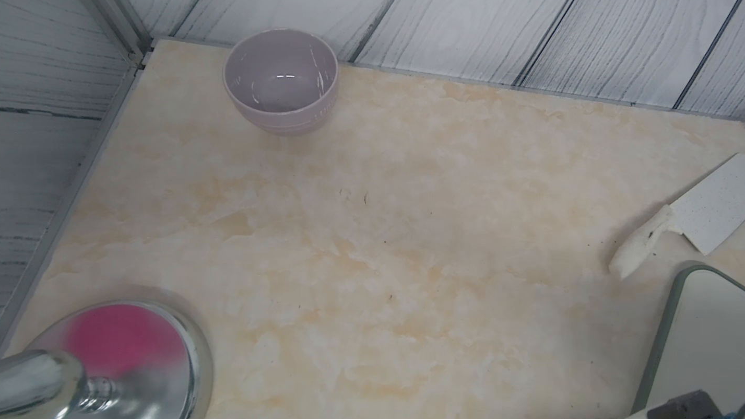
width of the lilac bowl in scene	114 mm
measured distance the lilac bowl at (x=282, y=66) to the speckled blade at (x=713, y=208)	541 mm
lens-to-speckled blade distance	430 mm
